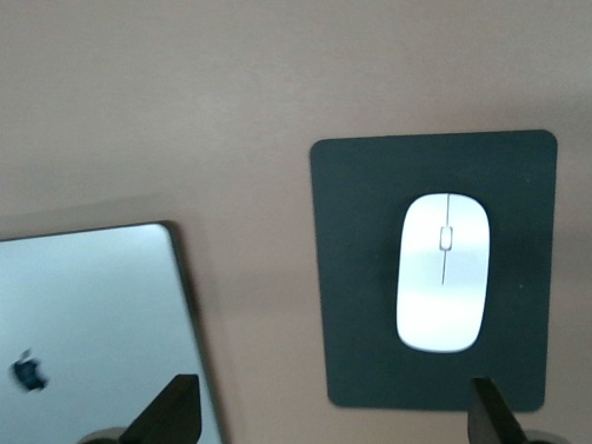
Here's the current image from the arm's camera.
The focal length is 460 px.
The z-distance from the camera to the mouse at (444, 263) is 29.1 cm.
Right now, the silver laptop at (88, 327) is 28.1 cm from the gripper tips.
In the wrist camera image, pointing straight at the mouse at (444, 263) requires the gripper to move up.
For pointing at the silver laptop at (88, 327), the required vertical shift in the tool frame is down.
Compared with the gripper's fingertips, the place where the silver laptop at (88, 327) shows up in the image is higher.
